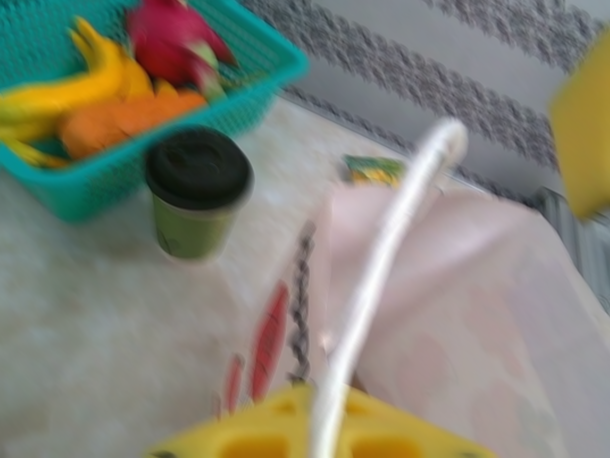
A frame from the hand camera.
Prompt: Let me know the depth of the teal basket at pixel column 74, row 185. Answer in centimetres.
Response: 36.7

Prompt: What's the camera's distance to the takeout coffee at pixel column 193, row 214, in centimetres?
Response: 36.1

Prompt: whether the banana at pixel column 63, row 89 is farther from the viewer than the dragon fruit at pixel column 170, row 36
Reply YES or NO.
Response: NO

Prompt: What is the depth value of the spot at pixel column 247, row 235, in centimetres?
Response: 48.8

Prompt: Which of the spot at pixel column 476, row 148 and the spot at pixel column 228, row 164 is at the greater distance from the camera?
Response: spot at pixel column 476, row 148

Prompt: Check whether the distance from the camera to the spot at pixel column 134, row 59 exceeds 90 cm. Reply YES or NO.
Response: NO

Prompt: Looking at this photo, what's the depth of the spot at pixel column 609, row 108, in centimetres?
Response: 8.4

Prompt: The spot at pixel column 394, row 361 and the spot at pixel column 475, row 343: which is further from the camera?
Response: spot at pixel column 394, row 361

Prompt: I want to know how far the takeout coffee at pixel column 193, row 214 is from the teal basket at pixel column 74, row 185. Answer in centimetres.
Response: 10.1

